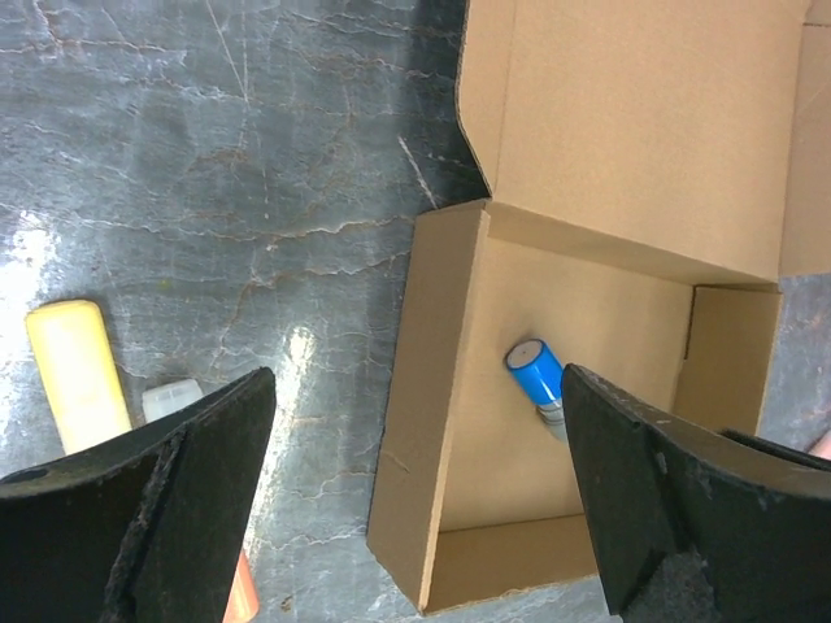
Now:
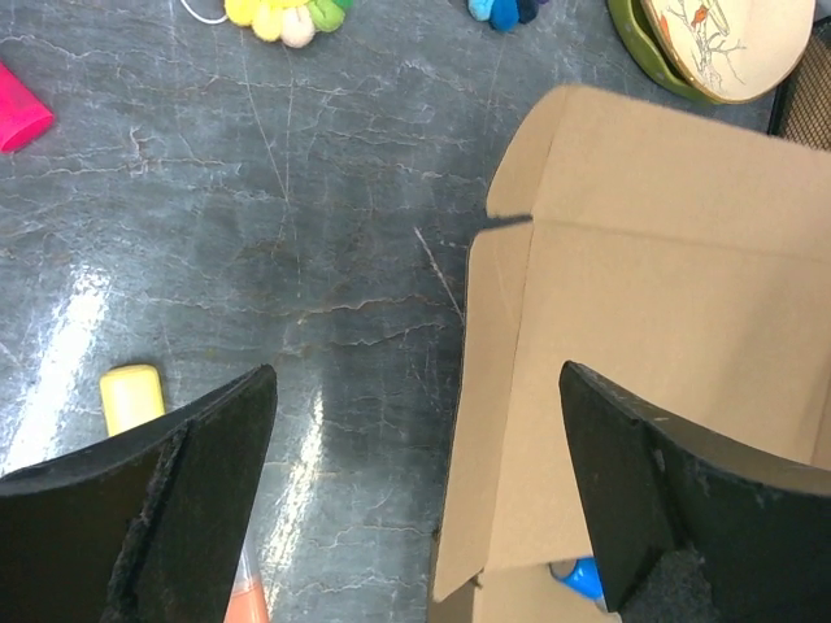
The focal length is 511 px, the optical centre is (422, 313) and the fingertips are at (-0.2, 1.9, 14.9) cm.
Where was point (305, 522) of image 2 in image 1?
[287, 472]
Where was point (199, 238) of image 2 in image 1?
[139, 145]
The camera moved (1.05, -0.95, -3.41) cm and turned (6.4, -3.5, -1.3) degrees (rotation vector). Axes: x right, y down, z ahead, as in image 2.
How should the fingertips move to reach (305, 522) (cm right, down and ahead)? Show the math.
Match in image 1: (287, 472)
Lens distortion: small
Without the rotation = (287, 472) rotated by (-6.4, 3.5, 1.3) degrees = (311, 531)
Parallax in y = 531 − 522 = 9 px, too small to triangulate
Depth by eye ≈ 28.1 cm
Right of the camera = (x − centre x) × depth / focal length = (305 − 422) × 28.1 / 511 = -6.4 cm
Down from the camera = (y − centre y) × depth / focal length = (522 − 313) × 28.1 / 511 = 11.5 cm
Offset = (right, down, depth) − fingertips = (-6.4, 11.5, 28.1) − (-0.2, 1.9, 14.9) = (-6.2, 9.6, 13.2) cm
Between the fingers? no
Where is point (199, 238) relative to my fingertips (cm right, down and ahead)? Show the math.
Match in image 1: (139, 145)
Lens distortion: small
Without the rotation = (139, 145) rotated by (-6.4, 3.5, 1.3) degrees = (189, 205)
Parallax in y = 205 − 238 = -33 px
Pixels from centre = 205 − 313 = -108 px
Depth = (focal length × move down − pixels from centre × move ahead) / parallax = (511 × (-0.95) − (-108) × (-3.41)) / (-33) = (-485.45 − 368.28) / (-33) = -853.73 / (-33) = 25.9 cm
Right of the camera = (x − centre x) × depth / focal length = (199 − 422) × 25.9 / 511 = -11.3 cm
Down from the camera = (y − centre y) × depth / focal length = (238 − 313) × 25.9 / 511 = -3.8 cm
Offset = (right, down, depth) − fingertips = (-11.3, -3.8, 25.9) − (-0.2, 1.9, 14.9) = (-11.1, -5.7, 11.0) cm
Between the fingers? no
